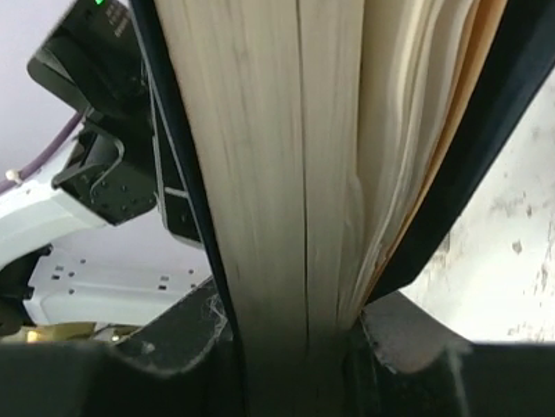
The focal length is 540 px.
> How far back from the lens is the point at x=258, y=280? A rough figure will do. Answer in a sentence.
The depth of the point at x=258, y=280 is 84 mm.
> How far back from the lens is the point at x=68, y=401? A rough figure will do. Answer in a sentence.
The depth of the point at x=68, y=401 is 40 mm.
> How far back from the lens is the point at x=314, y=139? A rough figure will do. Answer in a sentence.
The depth of the point at x=314, y=139 is 71 mm.
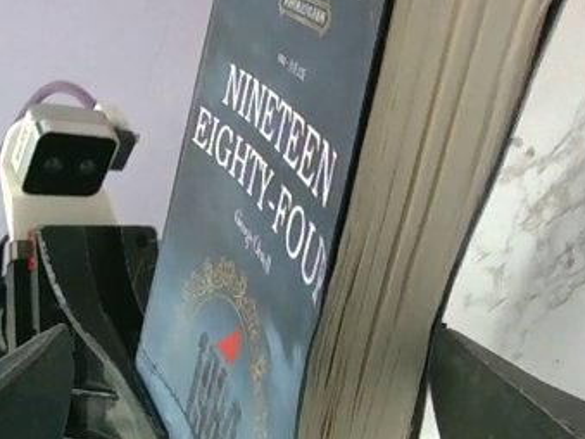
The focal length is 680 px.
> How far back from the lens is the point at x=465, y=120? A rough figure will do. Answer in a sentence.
The depth of the point at x=465, y=120 is 124 mm.
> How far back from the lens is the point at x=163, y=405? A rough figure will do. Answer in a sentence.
The depth of the point at x=163, y=405 is 245 mm.
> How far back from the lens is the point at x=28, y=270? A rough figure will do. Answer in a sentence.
The depth of the point at x=28, y=270 is 321 mm.
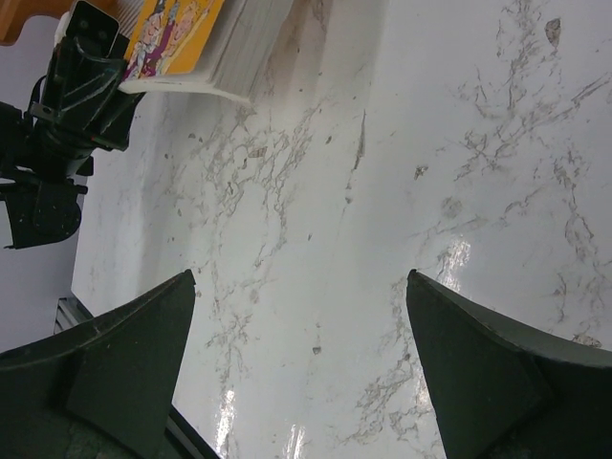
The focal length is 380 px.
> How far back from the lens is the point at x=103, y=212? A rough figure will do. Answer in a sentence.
The depth of the point at x=103, y=212 is 613 mm.
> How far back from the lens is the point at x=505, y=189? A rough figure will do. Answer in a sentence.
The depth of the point at x=505, y=189 is 208 mm.
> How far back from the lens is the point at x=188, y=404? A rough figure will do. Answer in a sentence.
The depth of the point at x=188, y=404 is 408 mm.
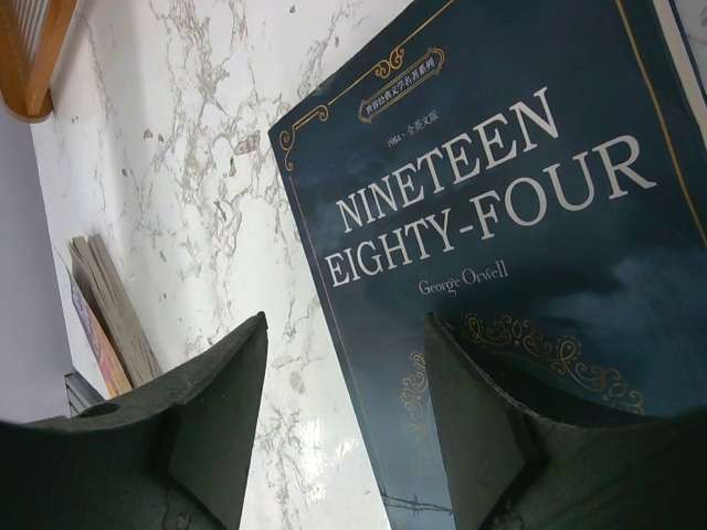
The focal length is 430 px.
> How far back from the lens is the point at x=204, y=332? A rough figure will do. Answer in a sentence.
The depth of the point at x=204, y=332 is 311 mm.
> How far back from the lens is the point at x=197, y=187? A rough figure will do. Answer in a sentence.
The depth of the point at x=197, y=187 is 280 mm.
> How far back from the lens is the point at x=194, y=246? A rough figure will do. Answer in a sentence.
The depth of the point at x=194, y=246 is 297 mm.
